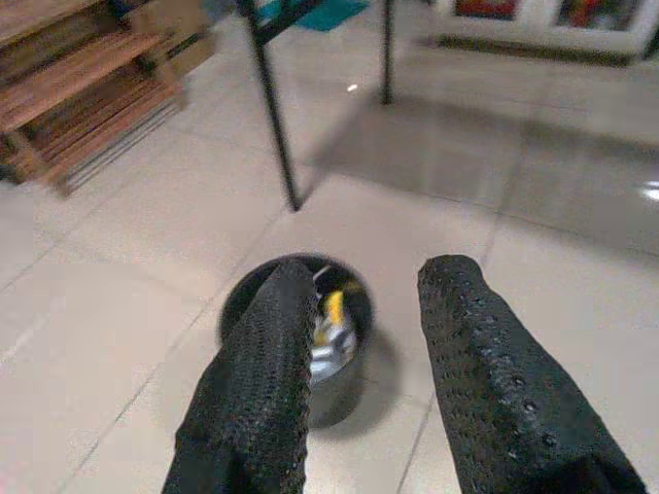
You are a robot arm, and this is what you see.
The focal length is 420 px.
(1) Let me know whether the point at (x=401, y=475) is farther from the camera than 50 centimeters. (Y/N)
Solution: Y
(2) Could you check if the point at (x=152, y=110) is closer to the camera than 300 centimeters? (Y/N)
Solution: Y
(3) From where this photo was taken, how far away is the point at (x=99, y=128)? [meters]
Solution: 1.287 meters
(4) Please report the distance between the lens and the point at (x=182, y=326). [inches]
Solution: 36.3 inches
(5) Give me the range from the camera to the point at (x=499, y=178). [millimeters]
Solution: 1107 millimeters
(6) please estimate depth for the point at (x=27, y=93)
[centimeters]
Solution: 113.9 centimeters
